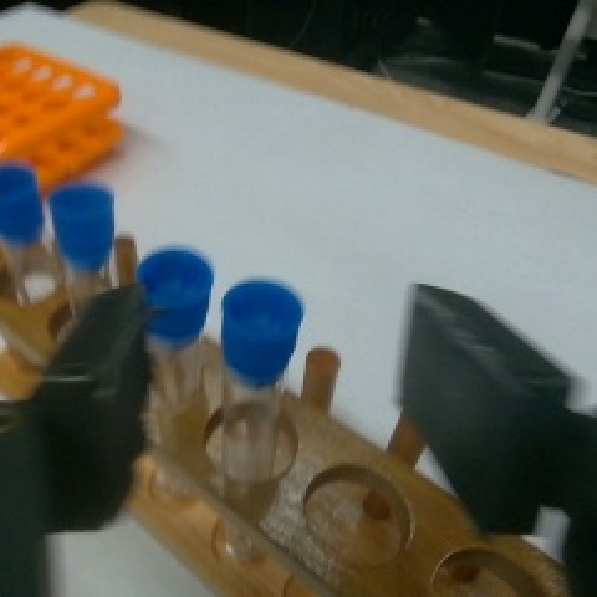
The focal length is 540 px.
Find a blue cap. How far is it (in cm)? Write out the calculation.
Location: (262, 304)
Opposite edges: (258, 384), (265, 283)
Size in the image = √((265 − 258)² + (384 − 283)²) = 101 px
True size ≈ 2.1 cm
Depth = focal length × true size / size in the image = 540 × 2.1 / 101 = 11.2 cm
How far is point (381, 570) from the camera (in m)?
0.110
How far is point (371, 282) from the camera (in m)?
0.284
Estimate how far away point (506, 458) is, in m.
0.069
